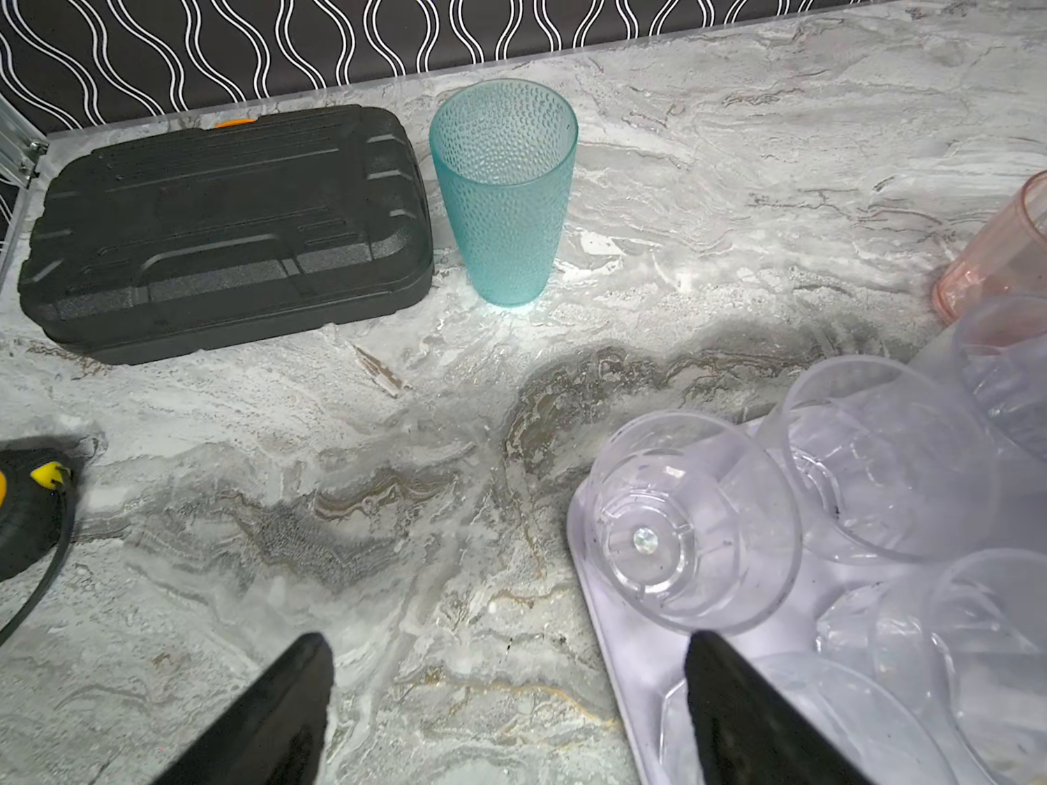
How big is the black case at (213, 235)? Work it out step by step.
Real size ≈ 24.8 cm
Edges: (20, 274), (424, 194)
Size in pixels = √((424 − 20)² + (274 − 194)²) = 412 px
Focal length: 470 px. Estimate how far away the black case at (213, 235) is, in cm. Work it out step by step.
Depth = focal length × real size ÷ size in pixels = 470 × 24.8 ÷ 412 = 28.3 cm
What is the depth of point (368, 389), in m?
0.316
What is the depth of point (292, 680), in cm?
7.9
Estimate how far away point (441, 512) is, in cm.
28.1
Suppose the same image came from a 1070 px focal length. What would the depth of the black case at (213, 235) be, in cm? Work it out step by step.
Depth = focal length × real size ÷ size in pixels = 1070 × 24.8 ÷ 412 = 64.4 cm
